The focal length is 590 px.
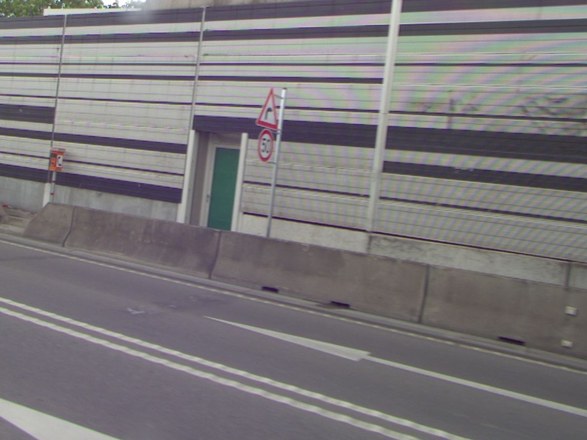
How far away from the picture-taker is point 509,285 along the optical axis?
8692 mm

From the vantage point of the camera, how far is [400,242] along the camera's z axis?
34.6 feet

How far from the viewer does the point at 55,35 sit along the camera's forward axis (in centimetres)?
1363

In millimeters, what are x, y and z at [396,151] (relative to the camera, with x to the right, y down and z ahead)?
(1734, -1154, 10597)

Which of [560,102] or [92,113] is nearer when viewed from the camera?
[560,102]

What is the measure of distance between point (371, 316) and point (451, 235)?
7.19ft

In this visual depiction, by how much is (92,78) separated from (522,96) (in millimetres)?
8944

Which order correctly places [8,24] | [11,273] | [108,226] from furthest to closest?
[8,24] → [108,226] → [11,273]

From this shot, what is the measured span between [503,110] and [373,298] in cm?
361

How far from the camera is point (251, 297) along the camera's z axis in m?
9.05

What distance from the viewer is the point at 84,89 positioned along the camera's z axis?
13.3 meters

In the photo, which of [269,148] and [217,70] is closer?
[269,148]

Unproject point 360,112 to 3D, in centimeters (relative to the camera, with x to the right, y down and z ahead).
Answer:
(117, -186, 1080)

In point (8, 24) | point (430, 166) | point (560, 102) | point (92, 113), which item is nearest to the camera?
point (560, 102)

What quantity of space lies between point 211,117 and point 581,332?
23.9 feet

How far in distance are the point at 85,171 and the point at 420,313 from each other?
27.1 feet

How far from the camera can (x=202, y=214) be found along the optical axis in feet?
41.8

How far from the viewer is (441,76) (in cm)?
1031

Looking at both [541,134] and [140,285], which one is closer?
[140,285]

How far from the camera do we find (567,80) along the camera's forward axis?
31.7 feet

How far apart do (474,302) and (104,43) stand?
948 centimetres

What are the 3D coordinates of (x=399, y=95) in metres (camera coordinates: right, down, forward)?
(1.79, -2.08, 10.56)

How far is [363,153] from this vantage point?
10.8 m
